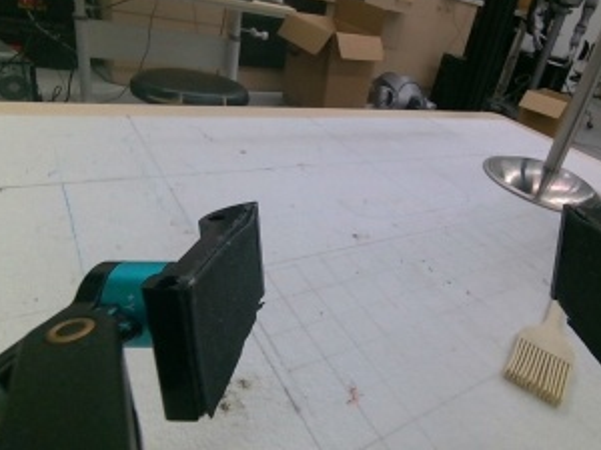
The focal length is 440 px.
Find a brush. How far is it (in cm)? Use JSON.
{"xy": [539, 367], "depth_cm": 23.9}
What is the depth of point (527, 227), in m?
0.40
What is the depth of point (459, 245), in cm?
34.3
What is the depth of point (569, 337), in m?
0.27
